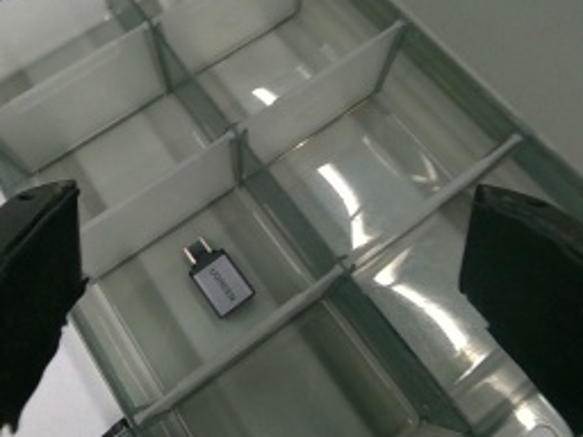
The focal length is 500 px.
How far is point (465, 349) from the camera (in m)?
0.156
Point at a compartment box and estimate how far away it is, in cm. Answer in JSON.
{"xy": [288, 126], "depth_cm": 16.3}
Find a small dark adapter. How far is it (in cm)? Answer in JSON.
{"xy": [217, 283], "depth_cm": 16.2}
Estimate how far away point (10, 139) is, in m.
0.162
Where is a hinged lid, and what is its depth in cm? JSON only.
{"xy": [527, 35], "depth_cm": 19.2}
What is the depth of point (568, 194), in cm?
13.8
